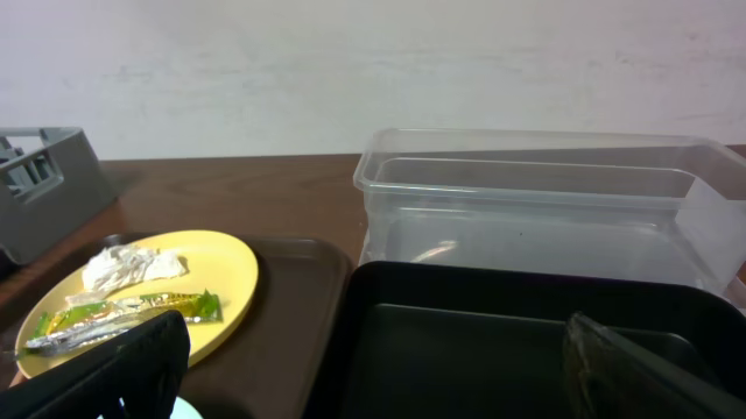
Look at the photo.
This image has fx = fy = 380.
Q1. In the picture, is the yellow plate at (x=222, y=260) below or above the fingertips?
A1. Above

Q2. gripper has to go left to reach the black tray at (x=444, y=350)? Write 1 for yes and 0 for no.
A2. 0

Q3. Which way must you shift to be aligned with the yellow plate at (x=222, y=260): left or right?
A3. Left

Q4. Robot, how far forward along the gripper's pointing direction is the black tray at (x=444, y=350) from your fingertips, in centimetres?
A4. 14.1 centimetres

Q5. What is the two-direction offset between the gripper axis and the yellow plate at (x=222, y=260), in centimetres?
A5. Left 14.9 centimetres and down 13.3 centimetres

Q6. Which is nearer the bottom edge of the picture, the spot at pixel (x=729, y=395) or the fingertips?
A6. The spot at pixel (x=729, y=395)

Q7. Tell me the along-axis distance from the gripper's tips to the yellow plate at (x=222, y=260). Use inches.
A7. 9.8 inches

